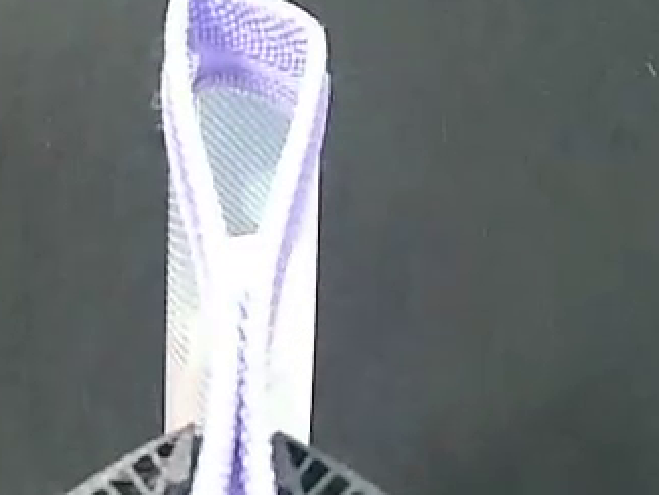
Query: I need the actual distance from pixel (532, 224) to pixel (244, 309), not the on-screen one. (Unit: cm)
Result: 28.8 cm
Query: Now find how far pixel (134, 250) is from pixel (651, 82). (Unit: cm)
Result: 25.3 cm
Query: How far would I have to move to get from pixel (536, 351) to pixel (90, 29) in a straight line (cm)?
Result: 25.6 cm
